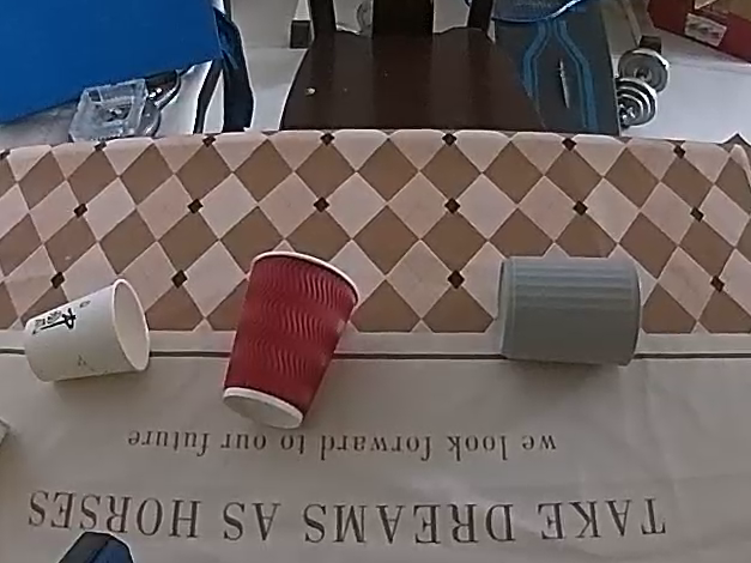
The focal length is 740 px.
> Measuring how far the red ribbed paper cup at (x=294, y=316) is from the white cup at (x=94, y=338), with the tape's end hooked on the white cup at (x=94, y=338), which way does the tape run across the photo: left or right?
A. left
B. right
B.
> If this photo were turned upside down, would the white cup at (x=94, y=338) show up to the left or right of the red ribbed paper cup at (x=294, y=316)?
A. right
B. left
A.
